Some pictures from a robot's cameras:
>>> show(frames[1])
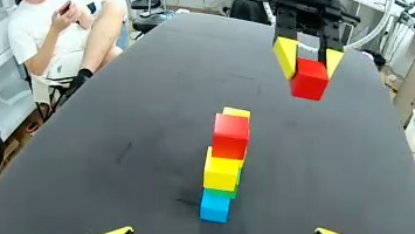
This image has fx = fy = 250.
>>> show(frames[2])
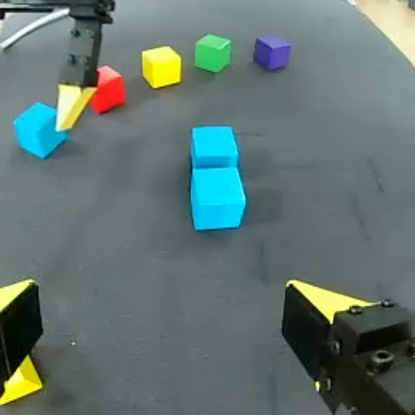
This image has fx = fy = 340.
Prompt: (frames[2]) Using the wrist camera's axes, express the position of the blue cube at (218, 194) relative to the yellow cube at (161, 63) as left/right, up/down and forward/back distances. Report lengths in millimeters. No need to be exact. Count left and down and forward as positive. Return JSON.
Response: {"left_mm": -40, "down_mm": 120, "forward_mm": -116}

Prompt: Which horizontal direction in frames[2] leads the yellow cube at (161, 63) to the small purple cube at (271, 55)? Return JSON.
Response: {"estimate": "right"}

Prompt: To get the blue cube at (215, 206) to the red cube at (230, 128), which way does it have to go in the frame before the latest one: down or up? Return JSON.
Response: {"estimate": "up"}

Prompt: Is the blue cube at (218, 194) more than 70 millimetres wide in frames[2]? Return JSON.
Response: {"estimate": false}

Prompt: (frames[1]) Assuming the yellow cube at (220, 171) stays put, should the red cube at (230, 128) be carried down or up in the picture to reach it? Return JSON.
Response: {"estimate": "down"}

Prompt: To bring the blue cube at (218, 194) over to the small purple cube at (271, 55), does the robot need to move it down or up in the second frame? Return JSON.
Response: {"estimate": "up"}

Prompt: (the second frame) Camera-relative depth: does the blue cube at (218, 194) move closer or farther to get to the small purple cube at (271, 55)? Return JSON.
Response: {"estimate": "farther"}

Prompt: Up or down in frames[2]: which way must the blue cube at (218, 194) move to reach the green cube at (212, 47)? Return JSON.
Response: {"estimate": "up"}

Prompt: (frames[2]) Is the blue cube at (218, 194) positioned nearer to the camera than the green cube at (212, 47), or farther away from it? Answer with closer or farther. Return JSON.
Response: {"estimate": "closer"}

